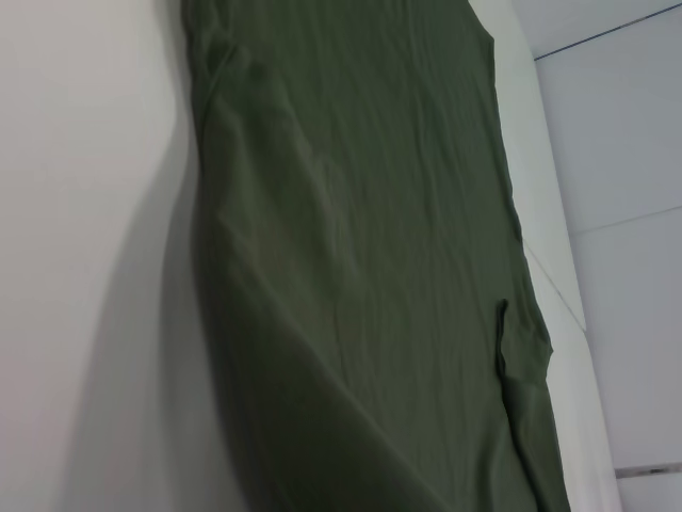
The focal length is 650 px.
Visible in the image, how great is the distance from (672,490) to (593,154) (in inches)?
22.31

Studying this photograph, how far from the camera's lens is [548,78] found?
49.53 inches

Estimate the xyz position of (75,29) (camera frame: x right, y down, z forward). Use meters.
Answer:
(-0.076, -0.068, 0.194)

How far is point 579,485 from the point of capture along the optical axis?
67.2cm

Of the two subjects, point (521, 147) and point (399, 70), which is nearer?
point (399, 70)

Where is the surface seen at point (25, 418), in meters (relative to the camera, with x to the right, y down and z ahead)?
(-0.070, 0.036, 0.149)

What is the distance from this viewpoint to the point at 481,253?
543 millimetres

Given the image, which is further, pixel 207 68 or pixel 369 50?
pixel 369 50

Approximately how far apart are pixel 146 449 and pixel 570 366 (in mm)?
732

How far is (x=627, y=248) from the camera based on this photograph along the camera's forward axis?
1053mm

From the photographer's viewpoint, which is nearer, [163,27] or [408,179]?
[163,27]

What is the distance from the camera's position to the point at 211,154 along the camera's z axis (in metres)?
0.230

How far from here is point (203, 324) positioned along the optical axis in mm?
210

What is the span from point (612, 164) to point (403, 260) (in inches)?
34.59

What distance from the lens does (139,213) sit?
0.650ft

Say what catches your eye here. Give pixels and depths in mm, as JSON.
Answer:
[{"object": "table", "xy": [76, 212], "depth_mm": 176}, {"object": "shirt", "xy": [373, 235], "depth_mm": 352}]

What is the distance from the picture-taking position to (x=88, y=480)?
0.160 m

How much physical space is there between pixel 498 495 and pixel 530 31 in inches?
40.26
